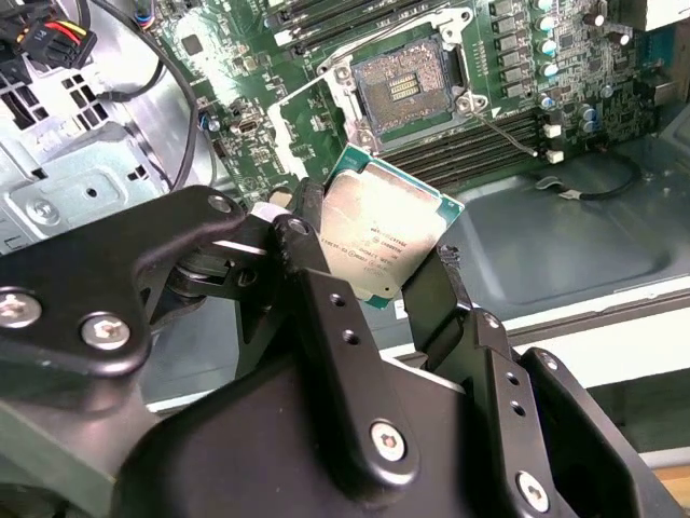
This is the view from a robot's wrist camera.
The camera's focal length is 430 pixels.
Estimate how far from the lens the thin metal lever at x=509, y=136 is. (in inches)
12 in
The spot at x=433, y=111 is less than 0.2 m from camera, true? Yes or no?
No
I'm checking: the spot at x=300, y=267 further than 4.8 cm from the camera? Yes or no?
Yes
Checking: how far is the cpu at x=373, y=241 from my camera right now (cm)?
15 cm
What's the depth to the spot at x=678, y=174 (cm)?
24 cm
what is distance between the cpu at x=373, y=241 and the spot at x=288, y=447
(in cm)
9 cm
